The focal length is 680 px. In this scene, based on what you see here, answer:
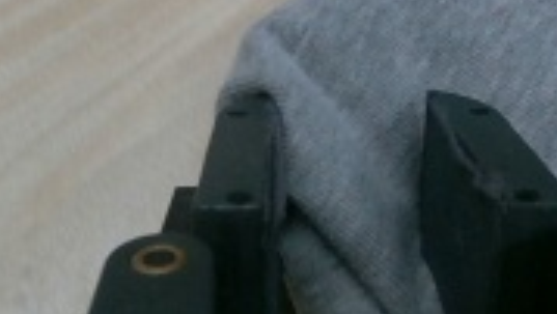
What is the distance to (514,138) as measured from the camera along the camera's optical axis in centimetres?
8.5

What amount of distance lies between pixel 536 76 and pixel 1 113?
0.090 metres

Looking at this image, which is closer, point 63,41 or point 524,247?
point 524,247

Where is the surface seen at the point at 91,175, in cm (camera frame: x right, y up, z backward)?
(-3.1, -0.3, -11.6)

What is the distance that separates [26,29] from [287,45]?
5.2 centimetres

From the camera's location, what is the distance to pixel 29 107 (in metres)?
0.120

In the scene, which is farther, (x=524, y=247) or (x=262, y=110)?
(x=262, y=110)

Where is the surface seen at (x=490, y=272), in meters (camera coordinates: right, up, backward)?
(0.023, -0.013, -0.075)

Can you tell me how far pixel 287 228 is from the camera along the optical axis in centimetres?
9.5

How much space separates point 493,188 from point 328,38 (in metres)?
0.042

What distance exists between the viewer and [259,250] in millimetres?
73

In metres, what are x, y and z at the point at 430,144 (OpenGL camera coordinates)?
(0.021, 0.002, -0.093)

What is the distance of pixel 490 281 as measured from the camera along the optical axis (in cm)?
7.5

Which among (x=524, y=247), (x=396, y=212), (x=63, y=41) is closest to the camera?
(x=524, y=247)

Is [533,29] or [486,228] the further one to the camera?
[533,29]

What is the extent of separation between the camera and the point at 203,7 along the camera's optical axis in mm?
132

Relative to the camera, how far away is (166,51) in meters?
0.127

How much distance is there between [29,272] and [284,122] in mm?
47

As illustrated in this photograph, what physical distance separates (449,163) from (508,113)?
0.95 inches

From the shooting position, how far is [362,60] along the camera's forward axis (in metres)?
0.105

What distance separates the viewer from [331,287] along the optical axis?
9.2 cm

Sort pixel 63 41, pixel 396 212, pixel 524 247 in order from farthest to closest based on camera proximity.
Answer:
pixel 63 41 → pixel 396 212 → pixel 524 247

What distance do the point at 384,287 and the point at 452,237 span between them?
12mm
